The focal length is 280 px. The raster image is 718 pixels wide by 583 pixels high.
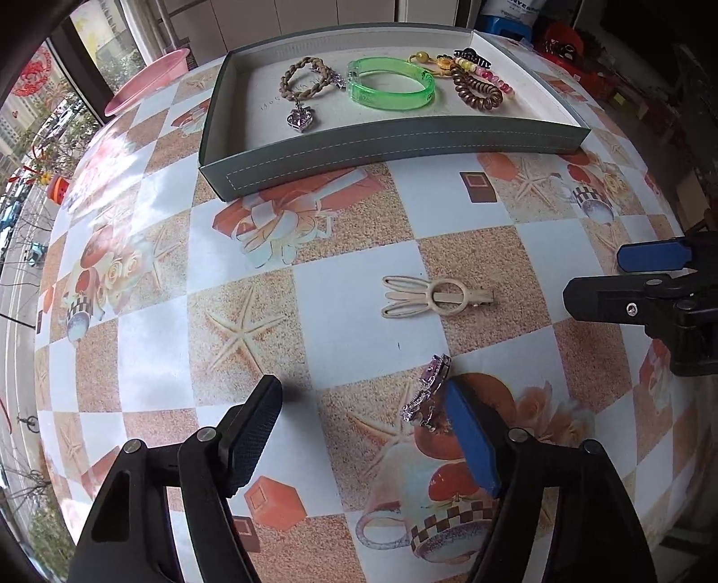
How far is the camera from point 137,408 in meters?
0.118

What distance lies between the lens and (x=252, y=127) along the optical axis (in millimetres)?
166

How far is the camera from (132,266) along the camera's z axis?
143 mm

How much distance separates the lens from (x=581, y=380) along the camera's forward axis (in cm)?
11.9

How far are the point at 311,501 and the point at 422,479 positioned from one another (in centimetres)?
5.4

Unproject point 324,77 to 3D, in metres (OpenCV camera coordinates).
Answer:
(-0.030, -0.183, 0.164)

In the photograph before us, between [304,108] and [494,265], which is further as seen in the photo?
[304,108]

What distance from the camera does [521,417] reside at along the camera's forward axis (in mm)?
116

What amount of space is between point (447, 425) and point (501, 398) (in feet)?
0.101

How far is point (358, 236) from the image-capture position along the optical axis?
143 mm

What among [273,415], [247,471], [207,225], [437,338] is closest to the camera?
[247,471]

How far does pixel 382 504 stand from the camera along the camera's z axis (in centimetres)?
10.6

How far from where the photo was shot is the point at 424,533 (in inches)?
3.95

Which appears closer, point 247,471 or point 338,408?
point 247,471

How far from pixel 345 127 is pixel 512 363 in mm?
147

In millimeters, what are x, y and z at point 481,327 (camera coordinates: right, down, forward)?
(59, 10, 129)

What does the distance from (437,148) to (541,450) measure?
0.169 m

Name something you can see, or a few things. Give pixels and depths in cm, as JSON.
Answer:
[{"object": "cream bunny clip", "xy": [438, 296], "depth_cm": 13.0}, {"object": "gray tray", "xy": [382, 144], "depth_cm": 13.9}, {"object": "sparkly purple clip", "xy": [426, 390], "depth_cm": 11.8}]
